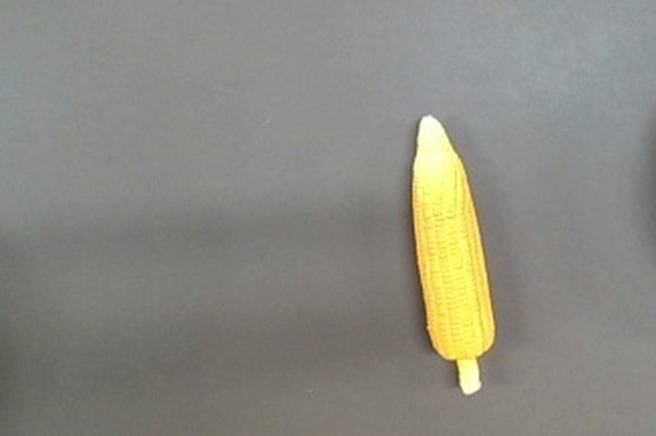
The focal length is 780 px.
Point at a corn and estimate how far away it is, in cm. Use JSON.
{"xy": [447, 240], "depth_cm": 55.3}
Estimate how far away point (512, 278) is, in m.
0.603
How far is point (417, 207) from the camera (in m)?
0.561
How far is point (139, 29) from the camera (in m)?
0.584
